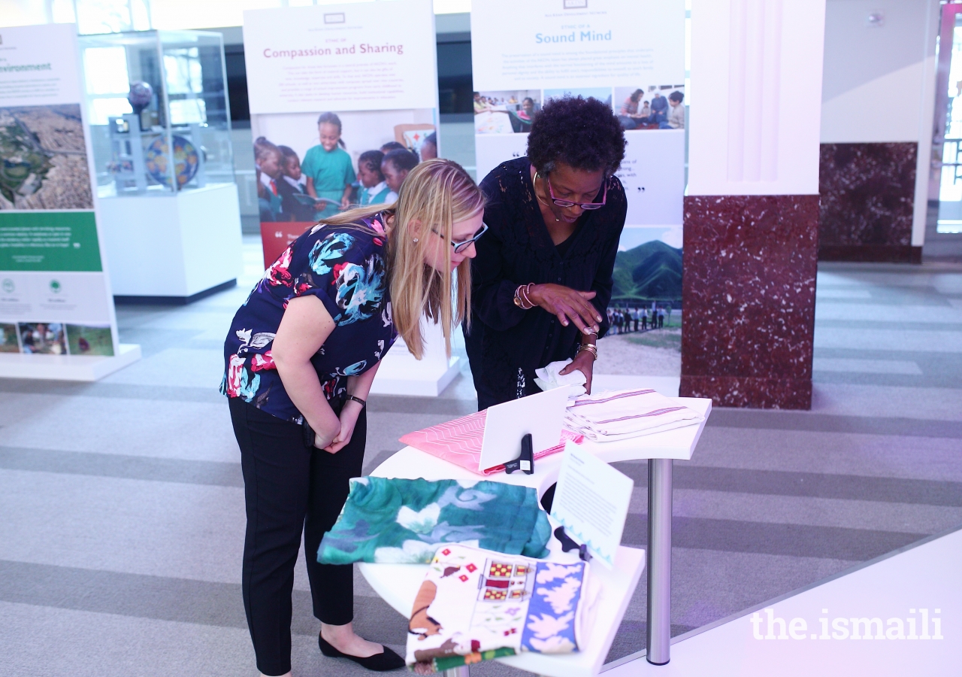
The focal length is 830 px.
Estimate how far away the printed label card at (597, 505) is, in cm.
142.3
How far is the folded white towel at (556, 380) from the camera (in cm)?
217.6
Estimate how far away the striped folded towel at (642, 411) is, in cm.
193.8
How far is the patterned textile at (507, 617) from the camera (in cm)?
126.1
